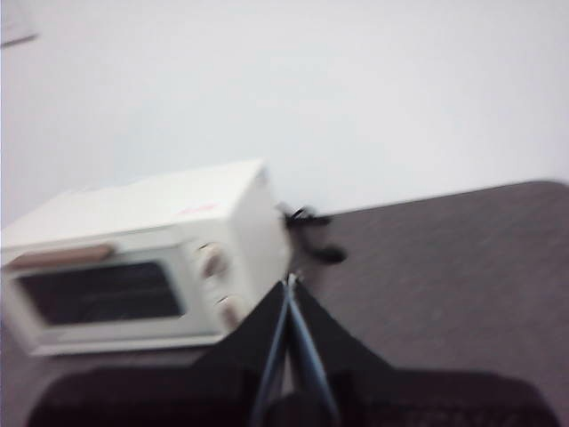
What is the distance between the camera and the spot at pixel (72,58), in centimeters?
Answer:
I'd say 79.2 cm.
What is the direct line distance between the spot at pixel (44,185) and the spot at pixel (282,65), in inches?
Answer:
That's roughly 23.9 in.
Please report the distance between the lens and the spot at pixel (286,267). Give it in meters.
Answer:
That's 0.637 m.
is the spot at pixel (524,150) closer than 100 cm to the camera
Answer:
Yes
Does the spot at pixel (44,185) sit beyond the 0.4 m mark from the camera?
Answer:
Yes
